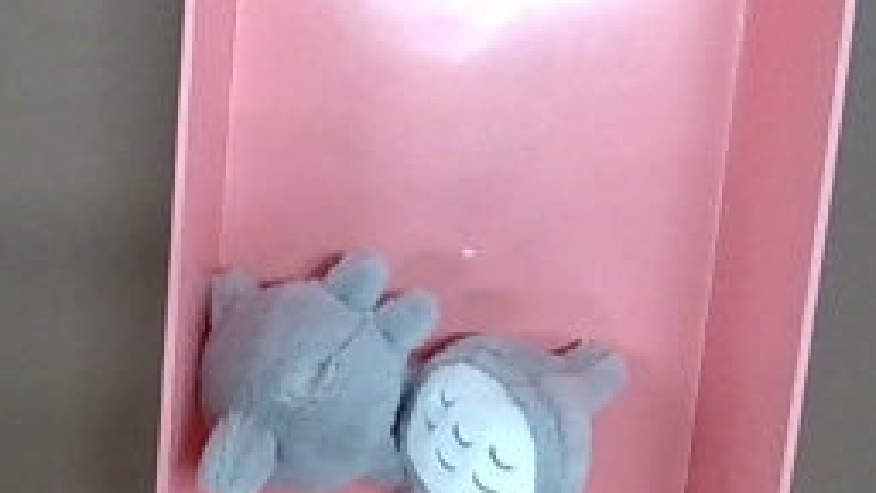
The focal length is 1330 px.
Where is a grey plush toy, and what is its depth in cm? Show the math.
Pixel: (497, 412)
Edge pixels: (401, 446), (588, 468)
Size in pixels = sqrt((588 - 401)^2 + (468 - 446)^2) = 188 px
Real size: about 7.7 cm
Depth = focal length * real size / size in pixels = 1330 * 7.7 / 188 = 54.5 cm
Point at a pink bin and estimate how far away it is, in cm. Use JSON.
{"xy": [552, 87], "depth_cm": 57.8}
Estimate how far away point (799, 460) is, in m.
0.597
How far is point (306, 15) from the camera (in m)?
0.580
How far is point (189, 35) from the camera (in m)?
0.491
